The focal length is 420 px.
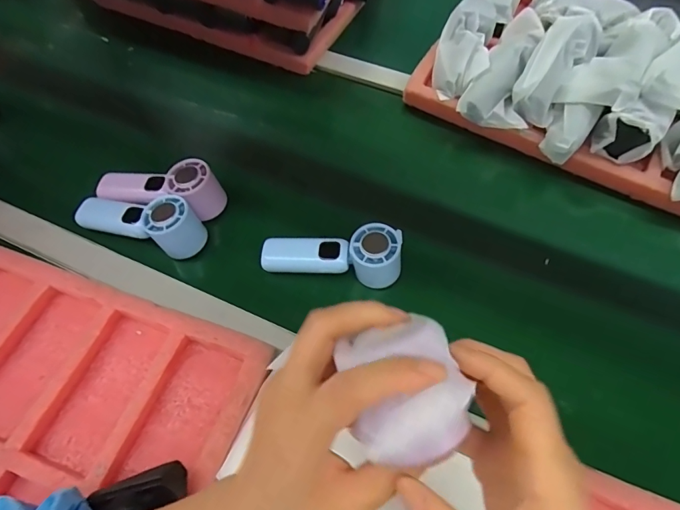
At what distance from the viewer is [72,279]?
0.45 metres

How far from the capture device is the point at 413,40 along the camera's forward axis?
90.8 cm

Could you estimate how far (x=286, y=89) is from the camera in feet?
2.61

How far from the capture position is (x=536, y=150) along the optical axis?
0.56 metres

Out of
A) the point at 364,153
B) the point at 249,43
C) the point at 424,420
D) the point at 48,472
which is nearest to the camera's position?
the point at 424,420

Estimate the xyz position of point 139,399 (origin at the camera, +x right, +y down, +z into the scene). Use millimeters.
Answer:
(-182, 131, 379)

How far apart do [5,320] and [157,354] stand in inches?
6.28

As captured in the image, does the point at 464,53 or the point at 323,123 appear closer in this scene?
the point at 464,53

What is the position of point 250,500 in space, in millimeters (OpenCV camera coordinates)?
(-46, 126, 215)

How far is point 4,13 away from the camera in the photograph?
3.232ft

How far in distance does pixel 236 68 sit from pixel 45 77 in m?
0.67

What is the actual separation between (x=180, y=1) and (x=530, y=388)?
29.79 inches

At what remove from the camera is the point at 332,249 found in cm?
46.1

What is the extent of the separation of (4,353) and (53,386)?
0.08 meters

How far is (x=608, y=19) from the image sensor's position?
61.3 centimetres

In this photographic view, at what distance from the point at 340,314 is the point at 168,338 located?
0.26m

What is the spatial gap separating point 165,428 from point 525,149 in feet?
1.77

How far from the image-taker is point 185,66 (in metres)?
0.81

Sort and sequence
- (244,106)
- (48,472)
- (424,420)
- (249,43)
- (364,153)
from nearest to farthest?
(424,420), (48,472), (249,43), (244,106), (364,153)

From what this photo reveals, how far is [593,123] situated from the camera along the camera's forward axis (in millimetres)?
532

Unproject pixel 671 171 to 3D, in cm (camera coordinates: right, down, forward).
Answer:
(41.6, -10.5, 52.5)

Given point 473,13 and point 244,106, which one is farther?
point 244,106

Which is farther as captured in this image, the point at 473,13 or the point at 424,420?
the point at 473,13
